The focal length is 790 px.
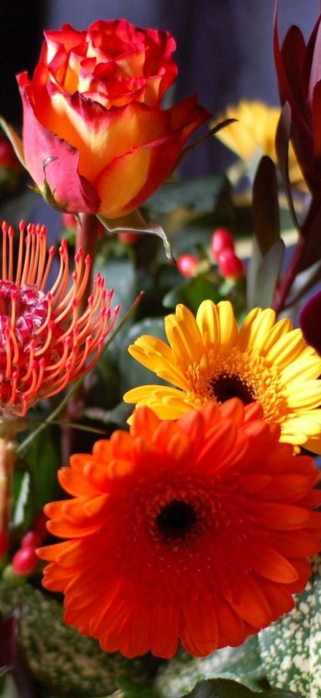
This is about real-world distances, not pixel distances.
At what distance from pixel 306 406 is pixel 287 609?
0.07 metres

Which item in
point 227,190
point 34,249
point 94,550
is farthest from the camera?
point 227,190

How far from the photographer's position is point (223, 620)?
280mm

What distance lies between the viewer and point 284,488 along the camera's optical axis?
248mm

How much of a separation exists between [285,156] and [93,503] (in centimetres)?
18

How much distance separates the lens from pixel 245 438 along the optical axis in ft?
0.77

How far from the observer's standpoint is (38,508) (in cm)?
39

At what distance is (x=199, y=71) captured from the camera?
74cm

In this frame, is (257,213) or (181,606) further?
(257,213)

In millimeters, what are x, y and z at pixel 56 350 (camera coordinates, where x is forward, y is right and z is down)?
(298, -39, 1)

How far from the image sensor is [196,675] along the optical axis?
0.38 m

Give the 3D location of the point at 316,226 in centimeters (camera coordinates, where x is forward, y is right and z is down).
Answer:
(35, 7, -5)

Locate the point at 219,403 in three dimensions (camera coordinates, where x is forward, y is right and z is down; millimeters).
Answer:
(294, 22, 20)

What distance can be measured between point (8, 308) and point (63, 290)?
0.03 metres

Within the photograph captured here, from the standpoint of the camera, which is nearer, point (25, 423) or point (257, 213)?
point (25, 423)

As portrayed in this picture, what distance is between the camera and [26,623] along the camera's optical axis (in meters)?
0.38

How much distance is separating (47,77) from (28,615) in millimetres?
247

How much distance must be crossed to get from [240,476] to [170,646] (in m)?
0.08

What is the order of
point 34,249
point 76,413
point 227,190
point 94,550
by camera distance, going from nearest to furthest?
point 94,550 < point 34,249 < point 76,413 < point 227,190

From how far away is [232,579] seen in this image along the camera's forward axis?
0.29m

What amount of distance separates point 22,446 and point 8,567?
8cm

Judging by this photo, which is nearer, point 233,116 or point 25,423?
point 25,423

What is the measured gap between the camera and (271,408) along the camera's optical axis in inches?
11.4
